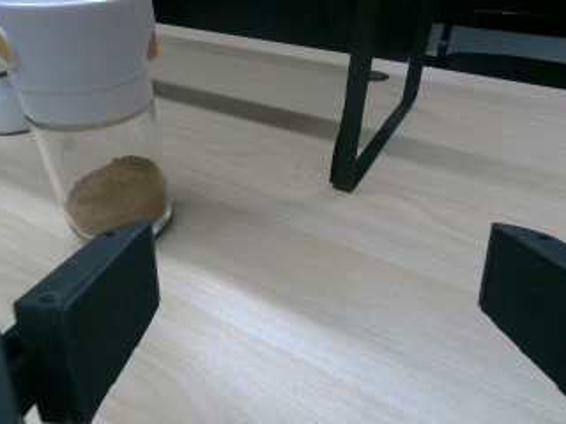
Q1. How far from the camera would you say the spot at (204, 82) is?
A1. Roughly 22.1 in.

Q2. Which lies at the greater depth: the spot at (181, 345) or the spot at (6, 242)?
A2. The spot at (6, 242).

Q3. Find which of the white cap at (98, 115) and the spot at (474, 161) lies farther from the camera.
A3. The spot at (474, 161).

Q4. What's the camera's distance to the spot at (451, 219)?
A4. Roughly 12.2 in.

